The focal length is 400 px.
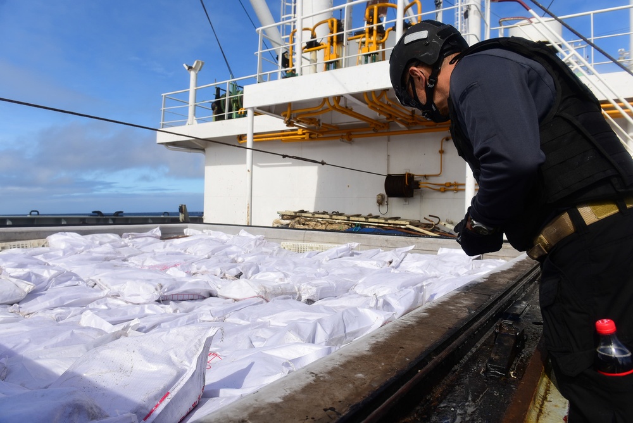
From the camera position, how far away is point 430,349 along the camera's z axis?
4.48 ft

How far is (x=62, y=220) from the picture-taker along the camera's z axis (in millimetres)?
7633

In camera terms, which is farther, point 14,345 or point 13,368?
point 14,345

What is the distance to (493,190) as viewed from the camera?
1118 mm

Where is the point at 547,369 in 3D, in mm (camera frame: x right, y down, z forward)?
(850, 582, 1469)

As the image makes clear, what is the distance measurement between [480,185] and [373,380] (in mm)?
642

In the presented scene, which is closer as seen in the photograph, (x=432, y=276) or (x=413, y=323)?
(x=413, y=323)

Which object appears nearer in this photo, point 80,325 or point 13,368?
point 13,368

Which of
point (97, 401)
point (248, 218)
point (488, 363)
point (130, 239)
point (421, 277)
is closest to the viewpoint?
point (97, 401)

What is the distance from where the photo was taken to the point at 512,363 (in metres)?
1.46

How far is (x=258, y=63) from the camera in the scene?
7805 mm

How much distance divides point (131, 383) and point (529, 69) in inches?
58.5

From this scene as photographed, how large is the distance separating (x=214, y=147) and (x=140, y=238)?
5563 mm

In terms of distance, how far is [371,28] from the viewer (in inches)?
295

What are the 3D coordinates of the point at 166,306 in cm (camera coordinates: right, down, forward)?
(-101, 64, 270)

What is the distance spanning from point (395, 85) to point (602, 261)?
0.88 meters

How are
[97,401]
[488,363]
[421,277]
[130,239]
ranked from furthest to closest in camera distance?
[130,239]
[421,277]
[488,363]
[97,401]

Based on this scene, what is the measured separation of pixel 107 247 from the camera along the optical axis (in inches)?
181

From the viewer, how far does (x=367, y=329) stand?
2168 millimetres

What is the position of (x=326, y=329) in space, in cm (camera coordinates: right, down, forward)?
(5, 59, 199)

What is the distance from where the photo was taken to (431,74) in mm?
1352

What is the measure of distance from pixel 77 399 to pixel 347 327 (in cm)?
133

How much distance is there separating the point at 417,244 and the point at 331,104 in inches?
122
